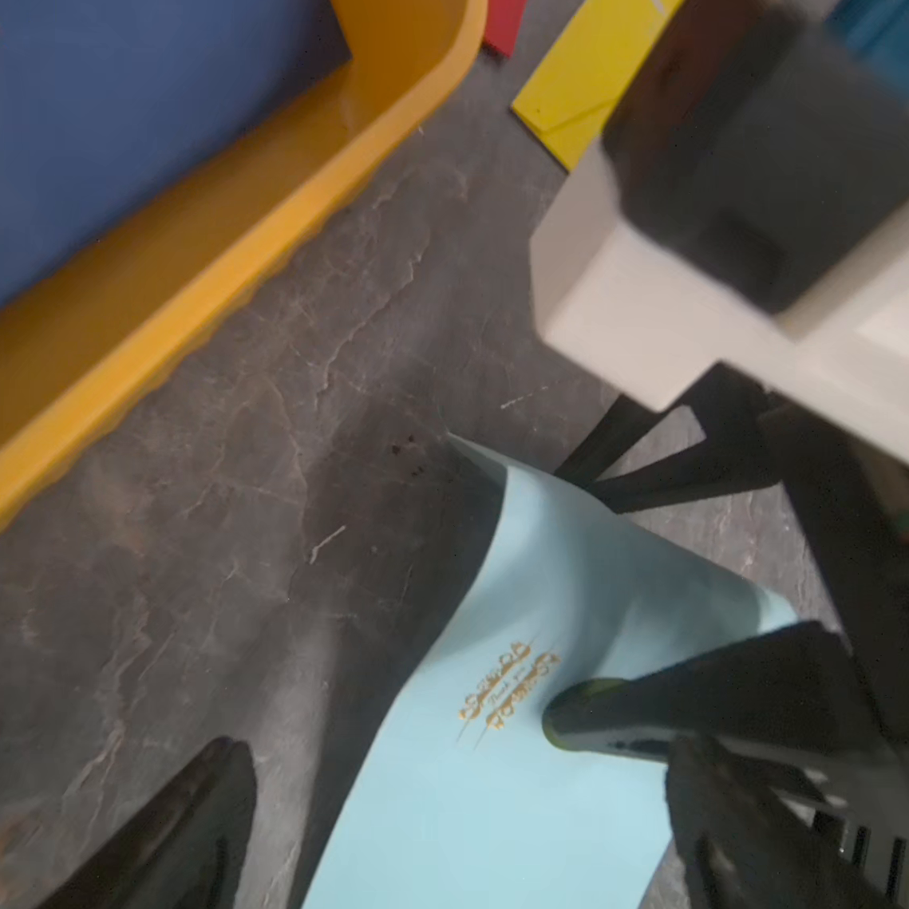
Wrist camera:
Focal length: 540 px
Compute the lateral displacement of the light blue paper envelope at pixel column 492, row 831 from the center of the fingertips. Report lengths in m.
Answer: Something like 0.010 m to the right.
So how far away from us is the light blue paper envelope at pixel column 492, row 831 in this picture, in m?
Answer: Close to 0.165 m.
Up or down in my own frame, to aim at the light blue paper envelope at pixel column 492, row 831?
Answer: Down.
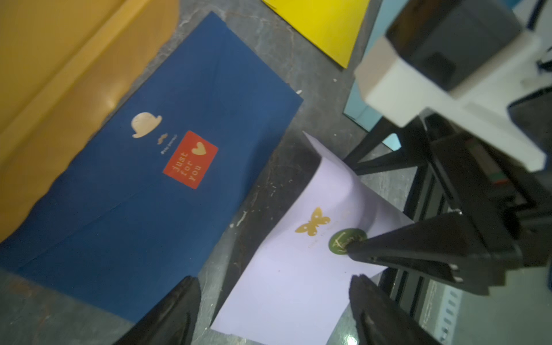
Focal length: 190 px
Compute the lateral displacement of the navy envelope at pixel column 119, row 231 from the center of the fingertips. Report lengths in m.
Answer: Something like 0.107 m to the left.
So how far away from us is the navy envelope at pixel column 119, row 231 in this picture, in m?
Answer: Close to 0.133 m.
